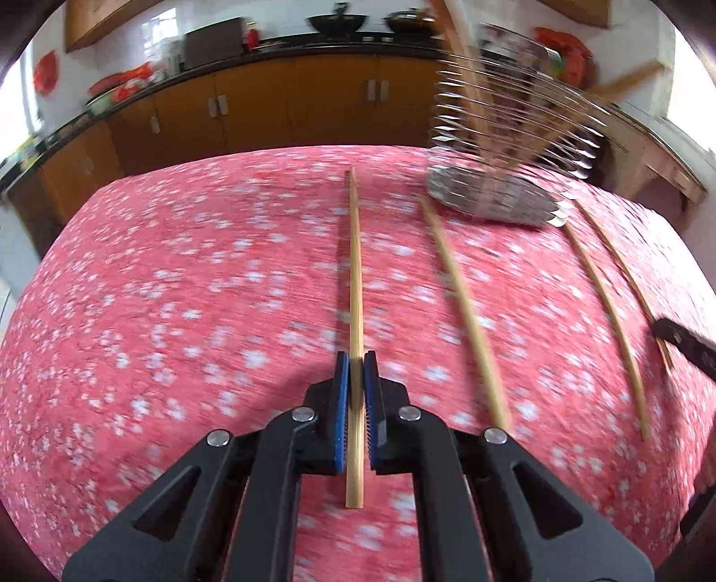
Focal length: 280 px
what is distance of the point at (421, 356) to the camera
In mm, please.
Measured from the camera, the point at (421, 356) is 133mm away.
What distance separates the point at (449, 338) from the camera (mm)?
The depth of the point at (449, 338) is 139mm.
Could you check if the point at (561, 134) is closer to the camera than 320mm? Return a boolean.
True
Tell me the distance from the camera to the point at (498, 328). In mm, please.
Relative to the camera, the point at (498, 328) sits at a depth of 143mm.
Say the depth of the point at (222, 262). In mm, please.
Along the camera's viewing axis, the point at (222, 262) is 172mm out.
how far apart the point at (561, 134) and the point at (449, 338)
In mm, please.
The real-world distance between the point at (561, 134) and the point at (449, 338) is approximately 189mm.
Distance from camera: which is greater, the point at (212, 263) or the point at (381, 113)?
Given the point at (212, 263) and the point at (381, 113), the farther one from the lens is the point at (381, 113).
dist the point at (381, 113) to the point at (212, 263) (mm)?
The segment joining the point at (381, 113) and the point at (212, 263) has a length of 1246mm.
